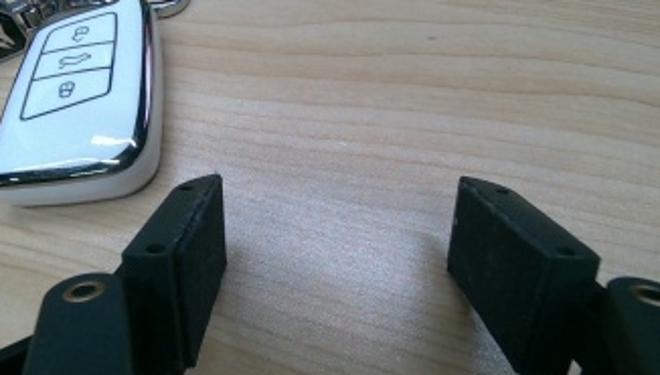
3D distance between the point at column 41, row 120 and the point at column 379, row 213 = 8.8cm
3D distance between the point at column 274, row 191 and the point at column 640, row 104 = 11.5cm
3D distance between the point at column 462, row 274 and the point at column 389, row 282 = 1.8cm
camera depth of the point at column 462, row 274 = 9.7cm
